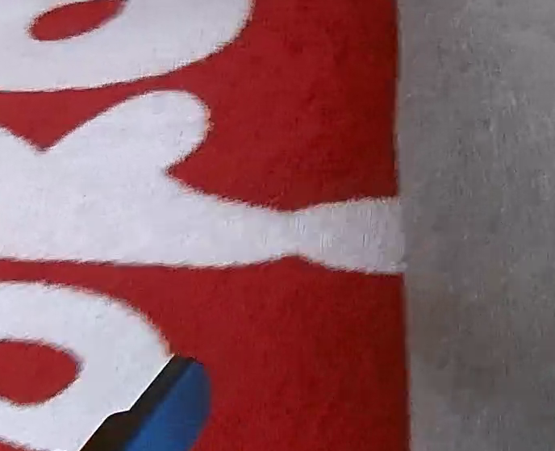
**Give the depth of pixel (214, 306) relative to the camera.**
Looks like 15.8cm.

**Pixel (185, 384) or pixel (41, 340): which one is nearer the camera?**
Pixel (185, 384) is nearer the lens.

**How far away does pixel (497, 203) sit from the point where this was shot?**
12.1cm or so.

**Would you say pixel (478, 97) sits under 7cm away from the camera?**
no

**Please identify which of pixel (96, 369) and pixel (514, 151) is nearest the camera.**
That would be pixel (514, 151).

